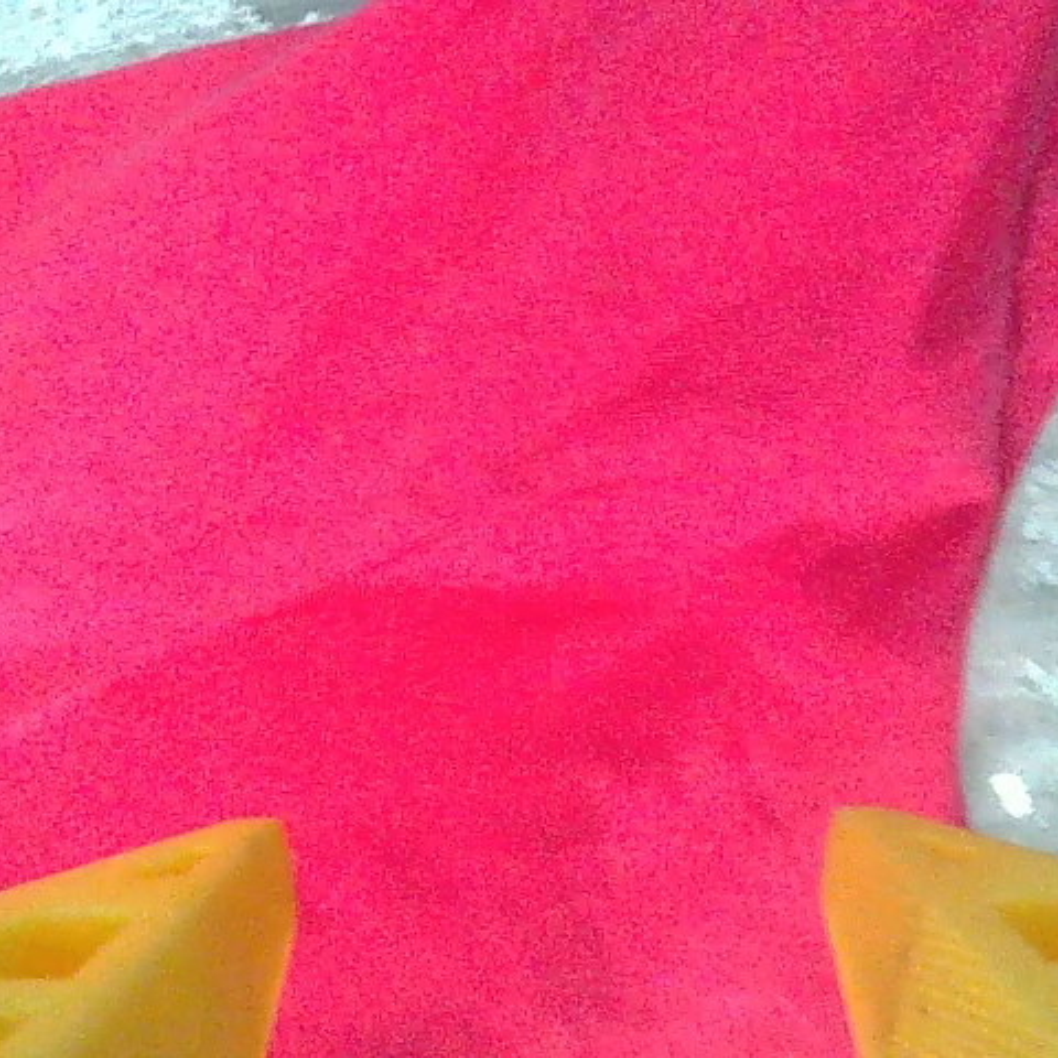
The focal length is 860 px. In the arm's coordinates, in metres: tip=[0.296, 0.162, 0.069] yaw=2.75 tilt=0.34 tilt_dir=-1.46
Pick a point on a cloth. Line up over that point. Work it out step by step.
Cloth: pixel (450, 435)
Spot straight below the gripper: (606, 702)
Offset right in the image ≈ -0.025 m
Offset up in the image ≈ 0.044 m
Image right, in the arm's axes = (cos(yaw), sin(yaw)) = (cos(2.75), sin(2.75)) = (-0.924, 0.382)
Image up, in the arm's axes = (-sin(yaw), cos(yaw)) = (-0.382, -0.924)
Move = offset right × image right + offset up × image up = -0.025 × (-0.924, 0.382) + 0.044 × (-0.382, -0.924) = (0.006, -0.050) m
New position = tip + move = (0.296, 0.162) + (0.006, -0.050) = (0.302, 0.112) m
Distance to move = √(0.006² + (-0.050)²) = 0.050 m
Lined up to begin with (within 0.02 m)? 0.050 ≥ 0.02, so no
